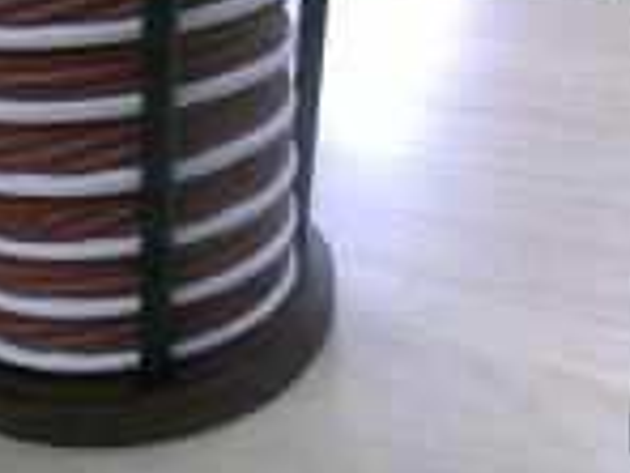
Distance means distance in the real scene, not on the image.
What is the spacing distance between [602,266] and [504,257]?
0.025m

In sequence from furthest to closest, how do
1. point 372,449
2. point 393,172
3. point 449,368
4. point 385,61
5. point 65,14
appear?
point 385,61
point 393,172
point 449,368
point 372,449
point 65,14

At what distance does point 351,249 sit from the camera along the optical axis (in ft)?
0.880

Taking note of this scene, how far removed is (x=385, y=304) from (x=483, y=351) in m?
0.030

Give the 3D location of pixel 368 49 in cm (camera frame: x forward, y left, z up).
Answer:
(42.6, -2.3, 8.5)

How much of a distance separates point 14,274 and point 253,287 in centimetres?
5.3

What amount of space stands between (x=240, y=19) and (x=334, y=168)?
141mm

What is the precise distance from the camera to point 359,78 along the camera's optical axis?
1.290ft

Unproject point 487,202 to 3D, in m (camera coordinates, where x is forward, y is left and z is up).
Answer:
(0.293, -0.052, 0.010)

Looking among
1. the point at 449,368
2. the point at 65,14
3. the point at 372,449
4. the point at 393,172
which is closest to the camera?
the point at 65,14

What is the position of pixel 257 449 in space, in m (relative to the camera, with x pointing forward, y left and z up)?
(0.195, 0.012, -0.045)

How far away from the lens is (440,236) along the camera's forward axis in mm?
274

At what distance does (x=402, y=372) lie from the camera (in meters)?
0.218

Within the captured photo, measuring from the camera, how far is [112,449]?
19.4 centimetres

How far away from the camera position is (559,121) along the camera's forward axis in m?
0.348

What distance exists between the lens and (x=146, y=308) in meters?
0.186

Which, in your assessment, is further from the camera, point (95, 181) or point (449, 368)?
point (449, 368)

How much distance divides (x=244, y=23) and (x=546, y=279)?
117 millimetres

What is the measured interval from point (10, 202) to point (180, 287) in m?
0.039

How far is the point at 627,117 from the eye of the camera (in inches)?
13.74

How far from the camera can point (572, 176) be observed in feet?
1.004

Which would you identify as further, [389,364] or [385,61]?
[385,61]
